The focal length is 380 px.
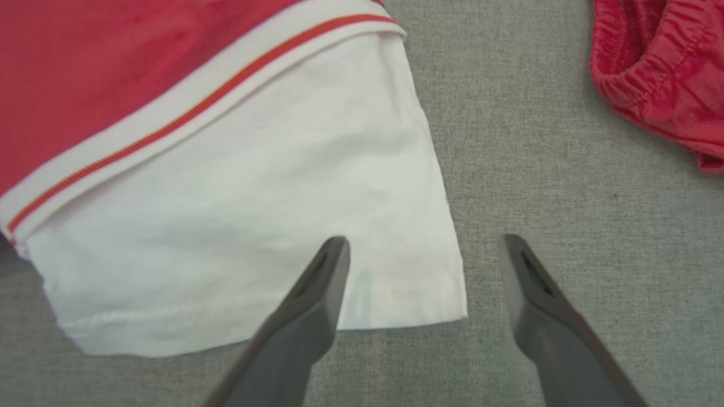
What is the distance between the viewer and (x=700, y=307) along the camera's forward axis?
0.142 m

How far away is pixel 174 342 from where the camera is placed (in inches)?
5.08

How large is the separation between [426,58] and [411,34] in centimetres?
1.4

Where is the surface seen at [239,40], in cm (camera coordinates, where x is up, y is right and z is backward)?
(5.6, -4.2, -13.7)

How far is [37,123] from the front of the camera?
12.8cm

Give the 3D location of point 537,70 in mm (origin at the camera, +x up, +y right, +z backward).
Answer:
(63, 83, -171)

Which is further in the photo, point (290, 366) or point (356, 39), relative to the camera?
point (356, 39)

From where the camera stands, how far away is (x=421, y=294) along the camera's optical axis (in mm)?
146

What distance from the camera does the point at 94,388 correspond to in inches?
5.92

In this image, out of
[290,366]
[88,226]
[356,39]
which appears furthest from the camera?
[356,39]

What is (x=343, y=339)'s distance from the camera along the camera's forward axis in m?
0.148

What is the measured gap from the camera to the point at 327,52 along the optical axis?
0.142 metres

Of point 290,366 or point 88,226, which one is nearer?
point 290,366

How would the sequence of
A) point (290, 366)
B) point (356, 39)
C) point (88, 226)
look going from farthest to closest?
point (356, 39) > point (88, 226) > point (290, 366)

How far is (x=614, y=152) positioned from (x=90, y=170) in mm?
201

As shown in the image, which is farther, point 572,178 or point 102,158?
point 572,178

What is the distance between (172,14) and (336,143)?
0.238 feet

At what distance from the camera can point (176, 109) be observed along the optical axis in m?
0.135

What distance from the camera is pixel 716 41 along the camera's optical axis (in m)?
0.125

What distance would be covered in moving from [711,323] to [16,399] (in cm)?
28.5

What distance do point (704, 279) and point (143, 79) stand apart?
0.770 ft

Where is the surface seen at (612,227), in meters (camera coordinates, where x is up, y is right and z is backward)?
(-0.010, 0.109, -0.151)

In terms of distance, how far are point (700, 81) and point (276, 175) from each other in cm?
16.5
